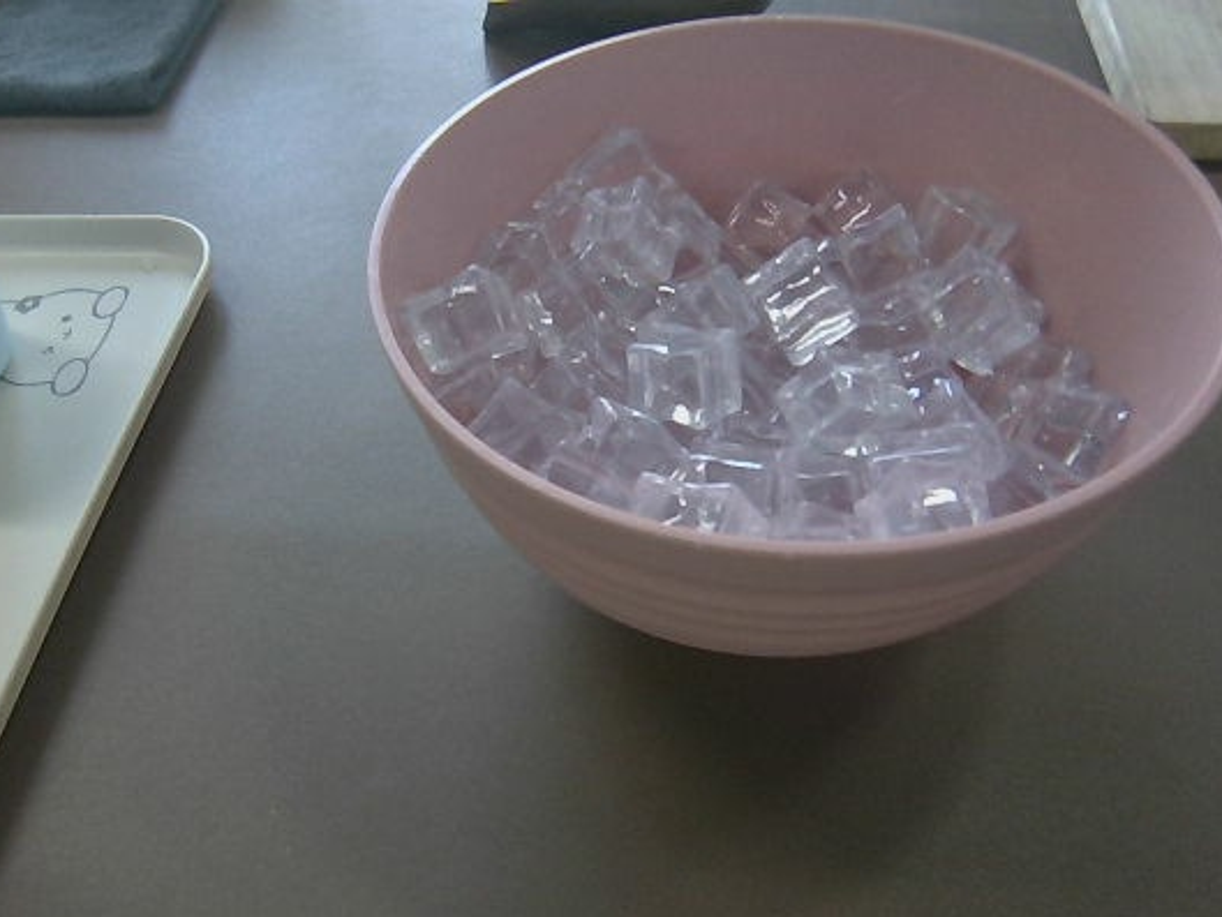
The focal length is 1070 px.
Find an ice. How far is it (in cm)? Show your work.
Pixel: (682, 368)
Edge pixels: (629, 375), (740, 375)
Size in pixels = 740 - 629 = 111 px
Actual size: about 3.0 cm
Distance from the camera = focal length * actual size / size in pixels = 1070 * 3.0 / 111 = 28.9 cm
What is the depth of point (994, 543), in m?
0.20
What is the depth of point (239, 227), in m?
0.45
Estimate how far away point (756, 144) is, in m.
0.31
